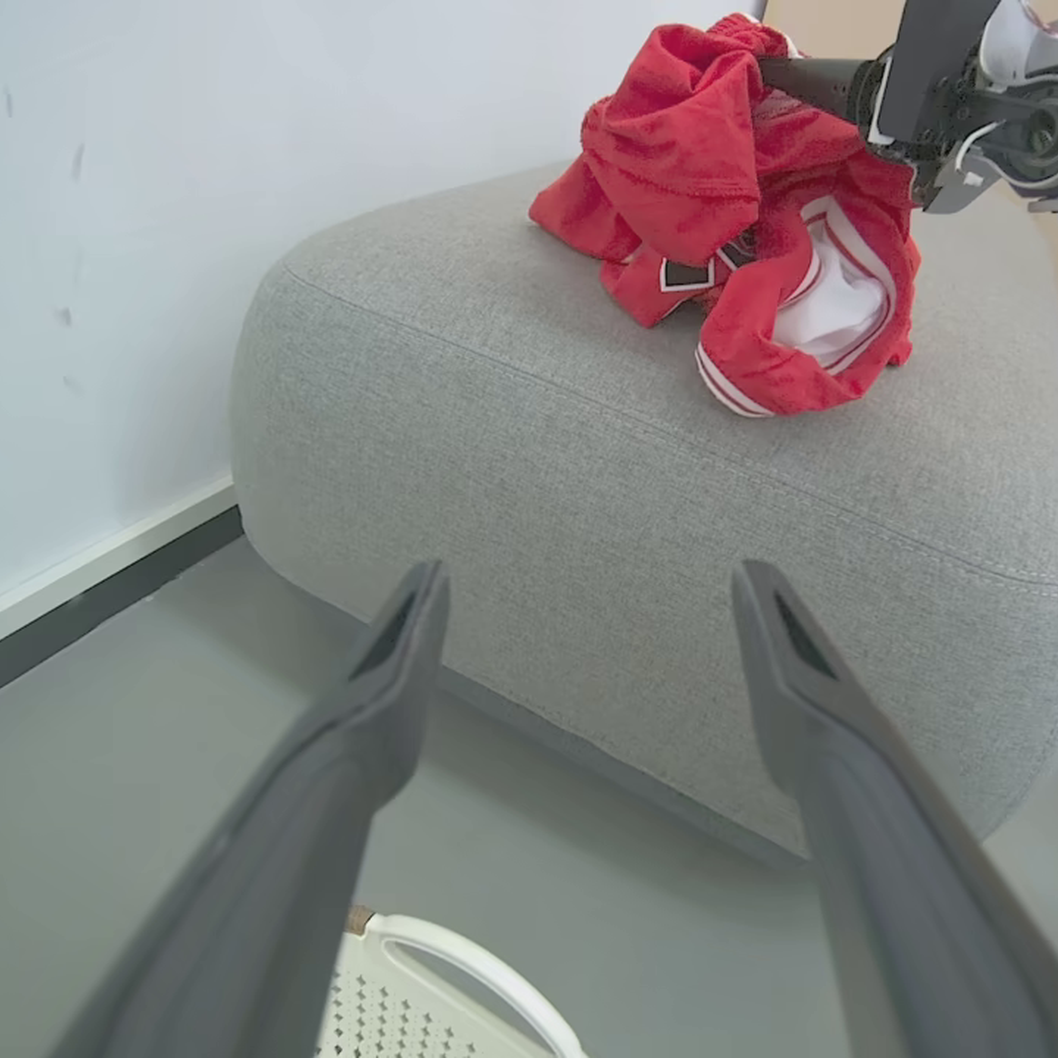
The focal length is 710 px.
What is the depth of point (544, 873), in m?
0.498
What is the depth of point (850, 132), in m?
0.340
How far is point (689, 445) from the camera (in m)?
0.358
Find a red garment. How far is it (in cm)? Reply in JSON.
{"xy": [717, 163], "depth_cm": 31.9}
